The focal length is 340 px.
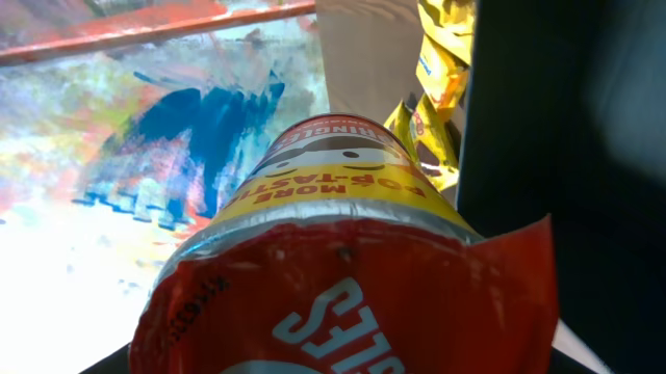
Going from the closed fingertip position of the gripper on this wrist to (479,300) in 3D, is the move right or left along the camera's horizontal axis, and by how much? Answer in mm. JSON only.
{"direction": "right", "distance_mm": 24}

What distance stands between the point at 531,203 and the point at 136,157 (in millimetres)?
1215

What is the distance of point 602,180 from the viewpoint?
19.8cm

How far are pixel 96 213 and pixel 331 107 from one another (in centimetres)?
95.6

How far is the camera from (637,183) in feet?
0.588

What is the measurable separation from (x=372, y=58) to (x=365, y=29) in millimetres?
43

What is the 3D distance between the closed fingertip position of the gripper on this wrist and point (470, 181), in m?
0.149

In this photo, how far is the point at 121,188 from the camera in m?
1.184

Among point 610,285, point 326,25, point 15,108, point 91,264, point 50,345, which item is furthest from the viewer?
point 50,345

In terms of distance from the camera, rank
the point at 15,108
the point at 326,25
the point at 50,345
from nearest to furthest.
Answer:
the point at 326,25, the point at 15,108, the point at 50,345

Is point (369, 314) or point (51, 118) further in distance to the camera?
point (51, 118)

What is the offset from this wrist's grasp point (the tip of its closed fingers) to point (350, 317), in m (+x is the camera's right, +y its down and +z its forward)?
(0.003, -0.015, -0.043)

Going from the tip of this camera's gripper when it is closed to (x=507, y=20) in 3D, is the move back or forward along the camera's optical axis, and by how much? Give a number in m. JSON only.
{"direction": "forward", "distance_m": 0.066}

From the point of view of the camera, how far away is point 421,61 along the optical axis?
321mm

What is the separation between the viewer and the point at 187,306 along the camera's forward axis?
0.172ft

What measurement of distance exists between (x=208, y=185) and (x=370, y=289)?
130.2cm

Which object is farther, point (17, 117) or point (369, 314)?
point (17, 117)

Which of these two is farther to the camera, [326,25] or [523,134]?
[326,25]

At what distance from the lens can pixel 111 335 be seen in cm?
151.5

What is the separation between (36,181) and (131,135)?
346 millimetres

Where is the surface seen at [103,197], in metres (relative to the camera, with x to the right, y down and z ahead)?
(-0.800, 0.044, 1.184)

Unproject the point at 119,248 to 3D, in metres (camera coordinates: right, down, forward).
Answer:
(-0.818, 0.247, 1.301)

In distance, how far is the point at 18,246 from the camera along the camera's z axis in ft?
3.917

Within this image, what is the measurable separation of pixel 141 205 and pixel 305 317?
4.498 ft

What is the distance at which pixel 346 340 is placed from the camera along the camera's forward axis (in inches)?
2.04

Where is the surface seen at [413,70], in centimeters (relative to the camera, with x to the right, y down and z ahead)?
(9.8, -13.5, 39.5)

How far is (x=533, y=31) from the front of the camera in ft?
0.549
